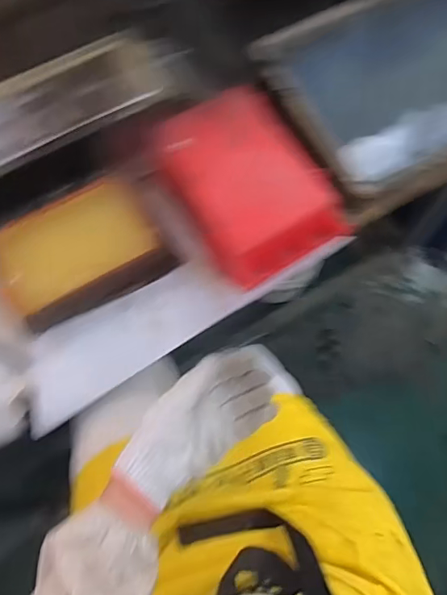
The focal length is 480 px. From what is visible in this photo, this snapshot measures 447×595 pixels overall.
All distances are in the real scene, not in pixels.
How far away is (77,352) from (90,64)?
41.0 centimetres

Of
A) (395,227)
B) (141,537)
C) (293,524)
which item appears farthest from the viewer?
(395,227)

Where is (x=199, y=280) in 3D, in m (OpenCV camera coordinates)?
(-0.031, -0.022, 0.628)

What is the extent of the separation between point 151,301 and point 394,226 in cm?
87.4

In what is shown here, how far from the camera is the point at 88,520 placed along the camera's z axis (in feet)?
1.331

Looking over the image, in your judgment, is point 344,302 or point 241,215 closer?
point 241,215

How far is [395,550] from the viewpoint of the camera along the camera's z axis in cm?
54.1

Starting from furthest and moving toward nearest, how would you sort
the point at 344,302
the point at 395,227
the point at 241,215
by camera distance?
1. the point at 344,302
2. the point at 395,227
3. the point at 241,215

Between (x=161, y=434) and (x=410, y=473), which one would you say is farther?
(x=410, y=473)

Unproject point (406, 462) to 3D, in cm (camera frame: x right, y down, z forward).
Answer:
(50.9, 45.8, 133.6)

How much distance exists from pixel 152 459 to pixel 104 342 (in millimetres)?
230

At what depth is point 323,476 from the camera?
57.0cm

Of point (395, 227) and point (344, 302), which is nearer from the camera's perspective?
point (395, 227)

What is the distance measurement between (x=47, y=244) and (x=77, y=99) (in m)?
0.217

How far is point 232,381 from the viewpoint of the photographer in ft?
1.638

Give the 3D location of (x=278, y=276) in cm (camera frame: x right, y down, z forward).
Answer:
(7.0, -2.7, 60.1)

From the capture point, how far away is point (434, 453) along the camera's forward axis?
52.10 inches

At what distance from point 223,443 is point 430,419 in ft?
3.495

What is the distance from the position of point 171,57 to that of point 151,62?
3.0cm

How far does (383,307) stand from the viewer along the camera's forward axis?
1427 millimetres

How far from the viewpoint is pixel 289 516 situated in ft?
1.701

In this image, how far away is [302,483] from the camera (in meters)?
0.566

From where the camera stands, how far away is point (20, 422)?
0.607m
